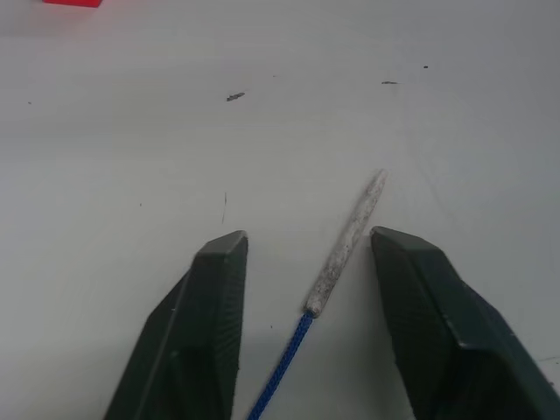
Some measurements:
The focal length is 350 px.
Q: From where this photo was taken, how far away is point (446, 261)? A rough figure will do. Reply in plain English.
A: Along the camera's viewing axis, point (446, 261) is 7 cm out.
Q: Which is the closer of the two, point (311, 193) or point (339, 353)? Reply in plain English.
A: Point (311, 193) and point (339, 353) differ in depth, and the closer of them is point (339, 353).
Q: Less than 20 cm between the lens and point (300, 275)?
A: Yep.
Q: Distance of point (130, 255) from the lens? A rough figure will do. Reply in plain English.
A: The z-distance from the camera to point (130, 255) is 10 cm.
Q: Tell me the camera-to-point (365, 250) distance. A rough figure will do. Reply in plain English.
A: Point (365, 250) has a depth from the camera of 10 cm.
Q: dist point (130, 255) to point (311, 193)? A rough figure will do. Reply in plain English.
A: The distance of point (130, 255) from point (311, 193) is about 6 cm.
